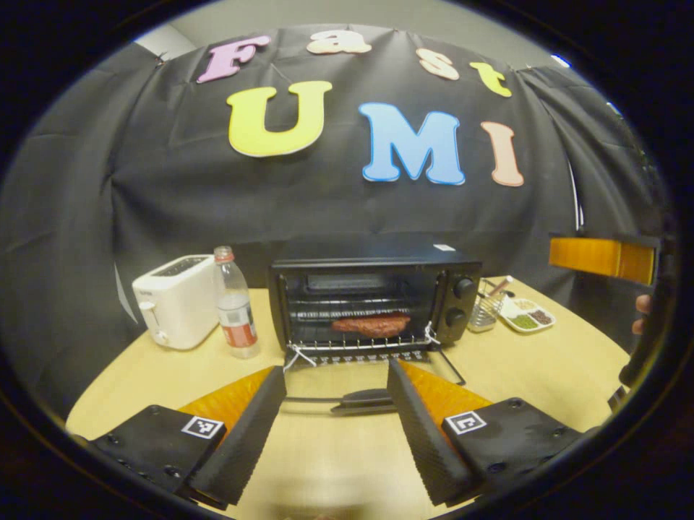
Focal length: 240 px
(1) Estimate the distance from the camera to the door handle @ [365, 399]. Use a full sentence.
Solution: The estimated depth of the door handle @ [365, 399] from the camera is 0.240 m.
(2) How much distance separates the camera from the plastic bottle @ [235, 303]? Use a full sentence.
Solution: In this image, the depth of the plastic bottle @ [235, 303] is roughly 0.320 m.
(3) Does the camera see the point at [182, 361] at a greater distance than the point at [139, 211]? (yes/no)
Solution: no
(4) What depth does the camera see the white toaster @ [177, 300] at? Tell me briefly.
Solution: The depth of the white toaster @ [177, 300] is 0.328 m.
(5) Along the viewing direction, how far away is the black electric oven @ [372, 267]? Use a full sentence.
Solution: The distance between the lens and the black electric oven @ [372, 267] is 0.317 m.
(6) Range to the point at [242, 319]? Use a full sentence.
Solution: Along the camera's viewing axis, the point at [242, 319] is 0.329 m out.
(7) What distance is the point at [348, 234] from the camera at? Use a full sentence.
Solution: The range from the camera to the point at [348, 234] is 0.669 m.
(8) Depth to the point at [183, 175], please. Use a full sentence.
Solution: The image puts the point at [183, 175] at a depth of 0.533 m.
